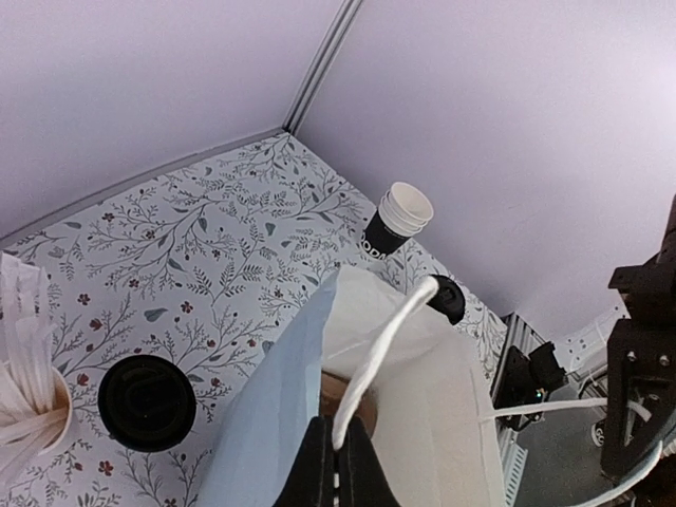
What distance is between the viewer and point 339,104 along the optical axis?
0.81 meters

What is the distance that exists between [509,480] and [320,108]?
889mm

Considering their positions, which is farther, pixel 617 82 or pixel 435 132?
pixel 435 132

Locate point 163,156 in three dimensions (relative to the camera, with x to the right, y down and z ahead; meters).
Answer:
(-0.309, -0.165, 0.585)

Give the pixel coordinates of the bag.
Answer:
[264, 423]

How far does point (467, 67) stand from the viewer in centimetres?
62.3

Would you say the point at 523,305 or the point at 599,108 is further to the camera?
the point at 523,305

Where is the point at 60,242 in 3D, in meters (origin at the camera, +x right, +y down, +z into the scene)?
(-0.389, -0.009, 0.409)

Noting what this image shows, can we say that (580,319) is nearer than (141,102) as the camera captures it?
No

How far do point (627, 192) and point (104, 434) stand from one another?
932mm

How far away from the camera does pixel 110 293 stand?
409mm

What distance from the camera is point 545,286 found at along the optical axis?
0.73 m

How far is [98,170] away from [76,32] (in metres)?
0.24

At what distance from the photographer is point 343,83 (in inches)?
30.61

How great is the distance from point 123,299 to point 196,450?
0.21 metres

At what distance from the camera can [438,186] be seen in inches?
30.37

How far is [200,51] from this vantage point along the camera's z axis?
0.48 m

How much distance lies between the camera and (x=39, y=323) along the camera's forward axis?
0.16 meters
